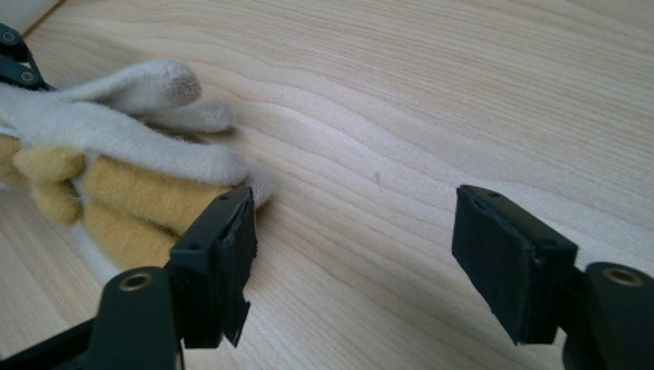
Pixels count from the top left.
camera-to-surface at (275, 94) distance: 19 cm.
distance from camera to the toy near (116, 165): 14 cm.
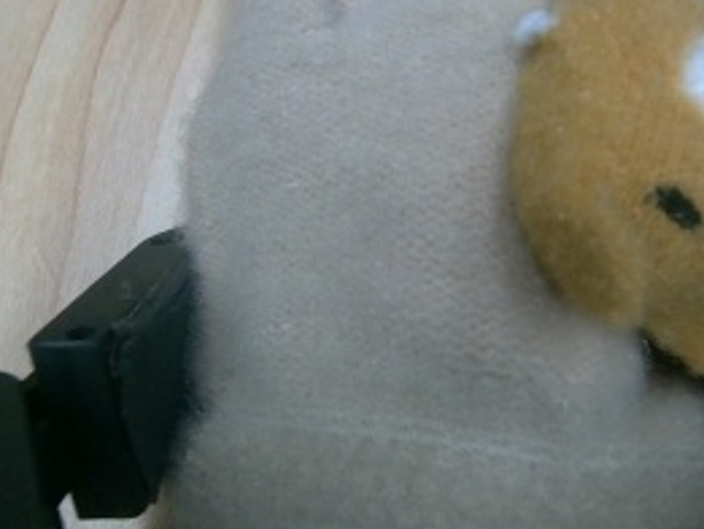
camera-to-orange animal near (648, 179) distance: 6 cm.
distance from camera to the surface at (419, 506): 7 cm.
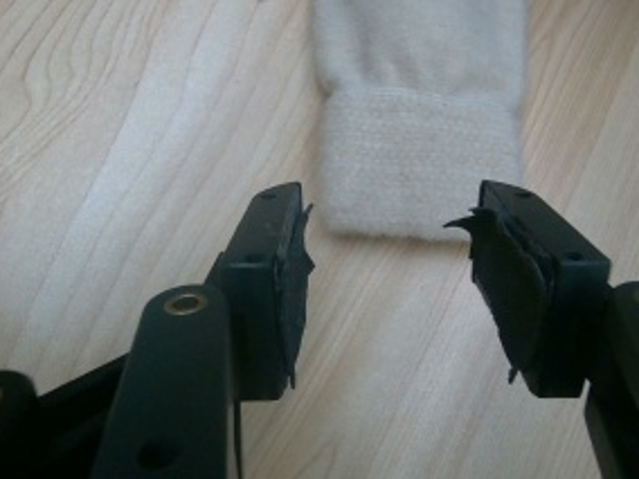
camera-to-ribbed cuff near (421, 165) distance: 18 cm.
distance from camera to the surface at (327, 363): 17 cm.
